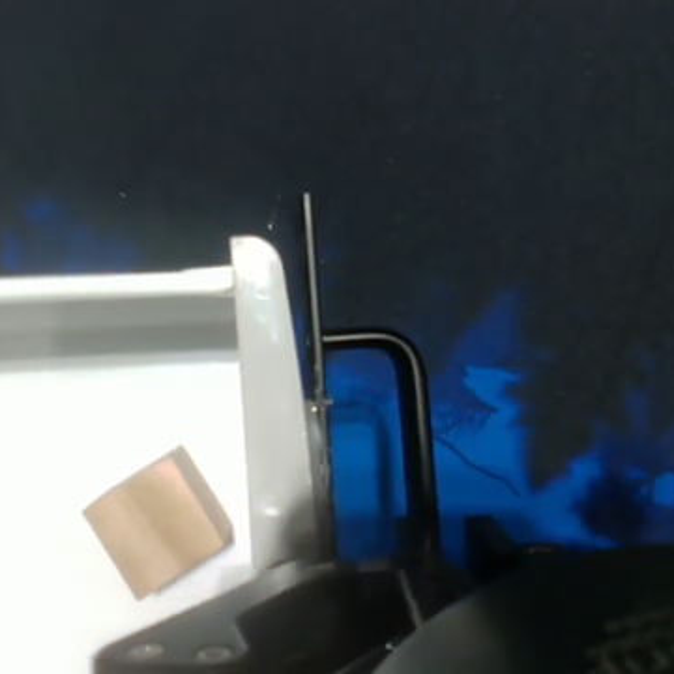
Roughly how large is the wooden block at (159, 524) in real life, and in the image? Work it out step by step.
Real span ≈ 3.3 cm
Endpoints: (111, 554), (211, 492)
Span in pixels = sqrt((211 - 111)^2 + (554 - 492)^2) = 118 px
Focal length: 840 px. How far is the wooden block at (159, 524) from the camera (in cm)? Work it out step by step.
Depth = focal length * real span / span in pixels = 840 * 3.3 / 118 = 23.5 cm
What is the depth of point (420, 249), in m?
0.373
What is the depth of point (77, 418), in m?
0.266
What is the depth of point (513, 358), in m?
0.371
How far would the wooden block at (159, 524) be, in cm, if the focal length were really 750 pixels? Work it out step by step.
Depth = focal length * real span / span in pixels = 750 * 3.3 / 118 = 21.0 cm
